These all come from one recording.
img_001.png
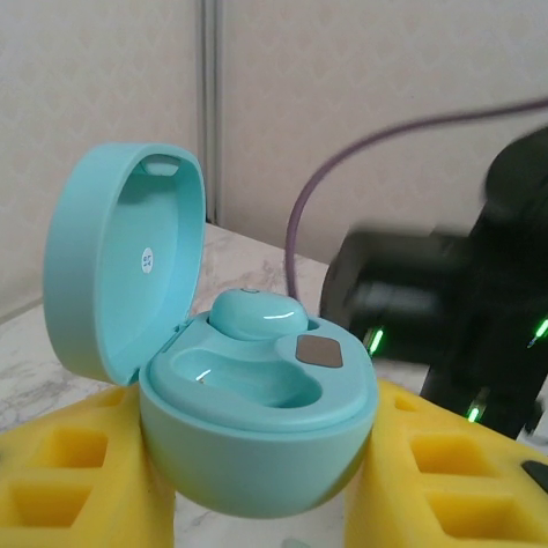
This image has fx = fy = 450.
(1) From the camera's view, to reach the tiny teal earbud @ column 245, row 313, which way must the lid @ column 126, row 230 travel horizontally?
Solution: Right.
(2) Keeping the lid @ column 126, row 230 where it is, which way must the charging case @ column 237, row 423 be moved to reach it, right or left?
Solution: Left.
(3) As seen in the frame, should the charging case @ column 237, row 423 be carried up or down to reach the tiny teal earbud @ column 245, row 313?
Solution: Up.
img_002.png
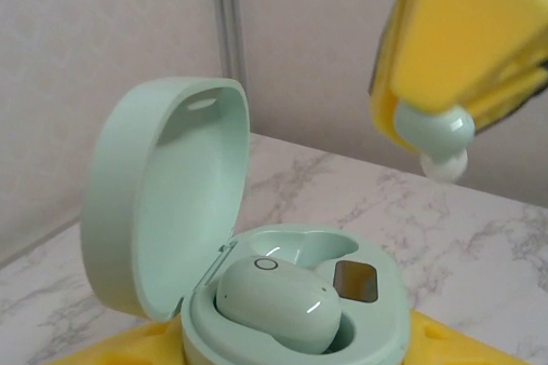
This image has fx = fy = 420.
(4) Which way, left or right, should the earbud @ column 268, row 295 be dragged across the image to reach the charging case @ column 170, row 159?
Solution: Left.
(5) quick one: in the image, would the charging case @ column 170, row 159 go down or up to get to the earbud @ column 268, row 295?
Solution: Down.
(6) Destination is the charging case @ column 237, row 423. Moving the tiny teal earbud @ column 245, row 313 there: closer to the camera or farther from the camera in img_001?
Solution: Closer.
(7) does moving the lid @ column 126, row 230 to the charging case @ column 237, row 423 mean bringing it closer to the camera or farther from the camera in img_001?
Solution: Closer.
